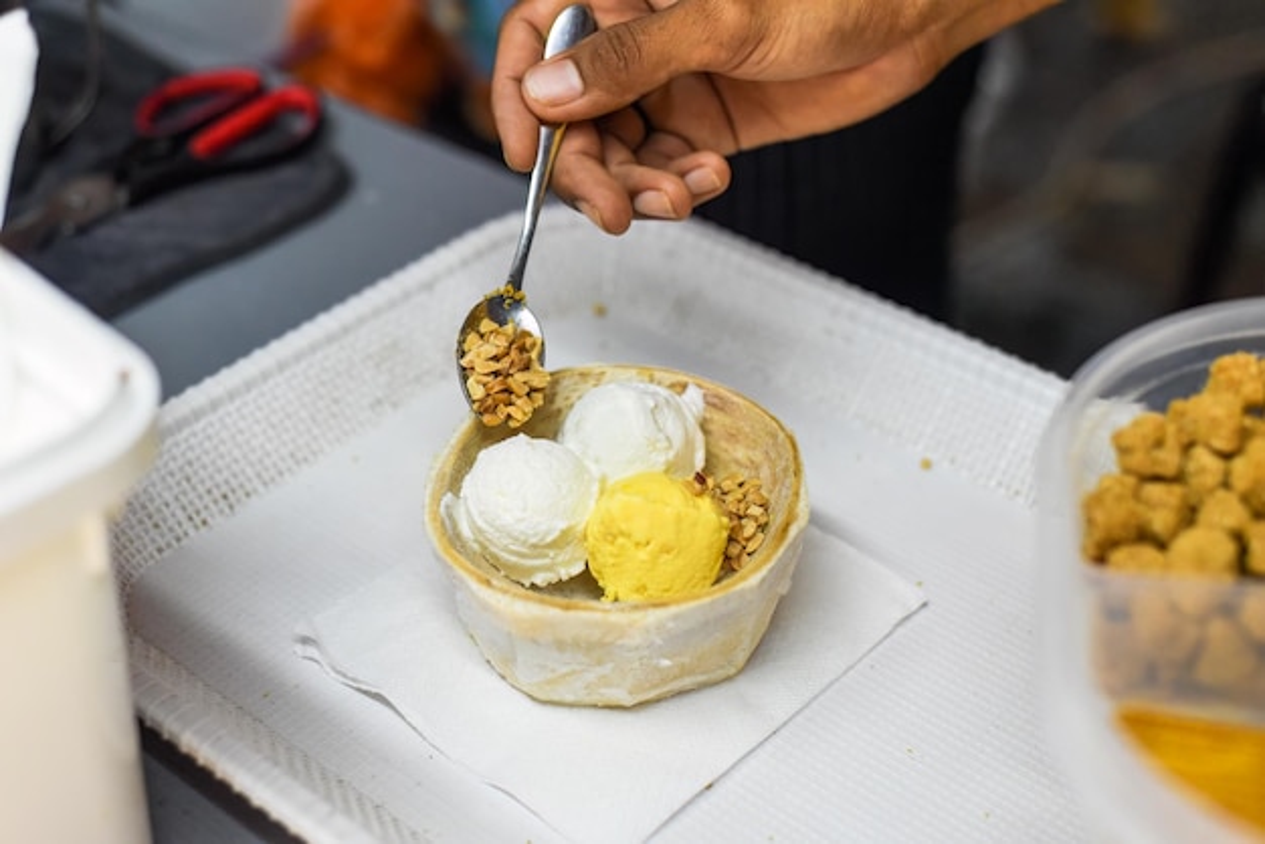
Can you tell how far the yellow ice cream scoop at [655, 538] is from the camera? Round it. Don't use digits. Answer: twenty-five inches
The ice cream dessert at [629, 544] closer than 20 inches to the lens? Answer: no
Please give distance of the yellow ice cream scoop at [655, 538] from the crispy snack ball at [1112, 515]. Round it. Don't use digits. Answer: six inches
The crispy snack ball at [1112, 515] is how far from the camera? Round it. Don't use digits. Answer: twenty-three inches
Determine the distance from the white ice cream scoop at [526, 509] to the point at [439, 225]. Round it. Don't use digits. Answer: eleven inches
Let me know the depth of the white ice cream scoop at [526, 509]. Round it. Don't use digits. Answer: twenty-six inches
